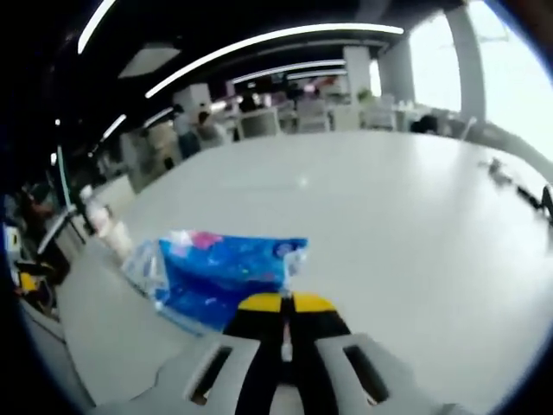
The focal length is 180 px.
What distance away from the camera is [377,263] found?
7.93 inches

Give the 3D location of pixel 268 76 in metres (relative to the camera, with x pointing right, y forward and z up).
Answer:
(-0.308, 2.638, 2.393)

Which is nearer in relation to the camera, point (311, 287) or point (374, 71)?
point (311, 287)

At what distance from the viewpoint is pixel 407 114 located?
210.5cm

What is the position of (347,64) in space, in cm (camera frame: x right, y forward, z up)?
(176.4, 376.1, 414.3)

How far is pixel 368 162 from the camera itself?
464 millimetres

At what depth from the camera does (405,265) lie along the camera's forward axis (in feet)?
0.610

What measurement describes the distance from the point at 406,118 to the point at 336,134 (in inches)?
92.40

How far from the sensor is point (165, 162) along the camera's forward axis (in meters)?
3.994

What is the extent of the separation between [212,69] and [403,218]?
5823mm

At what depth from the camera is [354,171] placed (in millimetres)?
425

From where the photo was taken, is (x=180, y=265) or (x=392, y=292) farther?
(x=392, y=292)

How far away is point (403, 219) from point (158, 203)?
641 mm

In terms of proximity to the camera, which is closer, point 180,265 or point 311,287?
point 180,265

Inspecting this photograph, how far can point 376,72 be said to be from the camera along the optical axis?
376.9cm

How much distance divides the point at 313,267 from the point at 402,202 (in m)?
0.212

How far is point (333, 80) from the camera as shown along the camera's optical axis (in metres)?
4.362

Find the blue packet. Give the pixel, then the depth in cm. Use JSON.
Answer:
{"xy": [220, 272], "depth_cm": 11.6}
